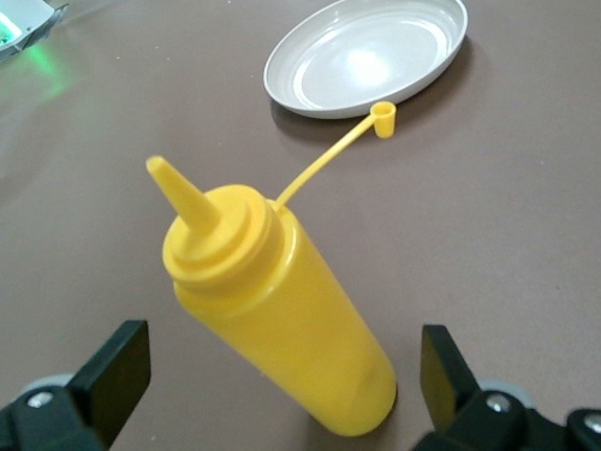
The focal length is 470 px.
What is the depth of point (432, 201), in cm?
31.6
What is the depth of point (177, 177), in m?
0.130
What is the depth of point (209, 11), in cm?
70.7
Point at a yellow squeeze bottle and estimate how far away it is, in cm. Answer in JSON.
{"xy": [247, 267], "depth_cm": 13.6}
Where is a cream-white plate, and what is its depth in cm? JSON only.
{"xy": [380, 45], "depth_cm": 46.3}
